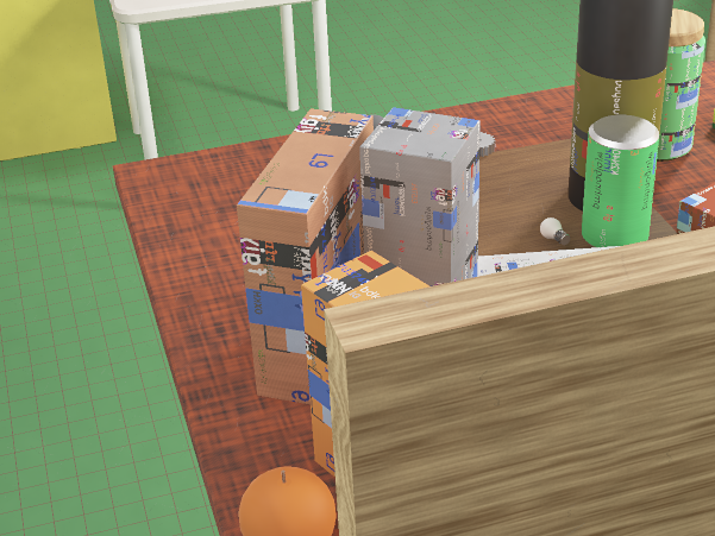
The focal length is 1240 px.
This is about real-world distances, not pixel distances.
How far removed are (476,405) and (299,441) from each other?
0.682m

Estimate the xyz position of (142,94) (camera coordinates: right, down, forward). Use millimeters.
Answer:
(-437, -353, 2534)

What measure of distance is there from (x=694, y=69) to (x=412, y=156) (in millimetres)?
473

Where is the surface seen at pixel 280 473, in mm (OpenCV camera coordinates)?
(-55, 146, 885)

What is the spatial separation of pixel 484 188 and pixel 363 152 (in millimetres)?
366

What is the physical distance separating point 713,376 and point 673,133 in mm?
1022

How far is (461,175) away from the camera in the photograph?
3.248 ft

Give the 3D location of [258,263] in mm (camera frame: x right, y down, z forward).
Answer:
(-77, -4, 975)

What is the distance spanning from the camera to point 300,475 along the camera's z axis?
883mm

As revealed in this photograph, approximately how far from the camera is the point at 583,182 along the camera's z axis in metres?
1.262

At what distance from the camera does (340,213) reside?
101.7 cm

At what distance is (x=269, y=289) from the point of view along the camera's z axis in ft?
3.236

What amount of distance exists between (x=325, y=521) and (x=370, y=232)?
259 mm

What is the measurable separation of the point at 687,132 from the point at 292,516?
706mm

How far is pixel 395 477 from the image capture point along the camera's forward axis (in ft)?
1.120

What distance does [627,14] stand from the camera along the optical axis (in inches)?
45.02

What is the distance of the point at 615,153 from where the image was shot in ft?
3.769

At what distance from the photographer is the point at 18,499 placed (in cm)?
197.4
